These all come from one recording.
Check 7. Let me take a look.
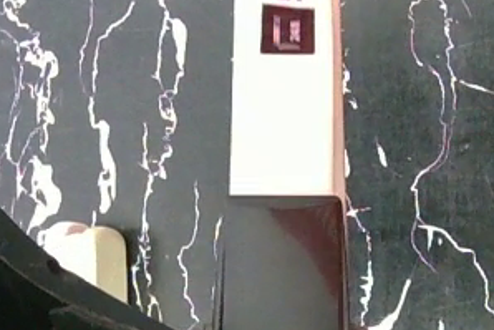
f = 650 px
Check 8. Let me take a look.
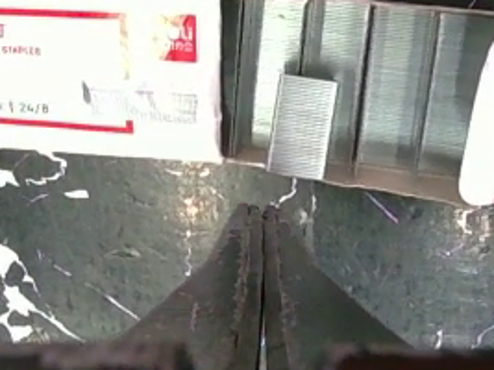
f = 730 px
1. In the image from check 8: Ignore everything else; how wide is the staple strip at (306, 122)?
13mm
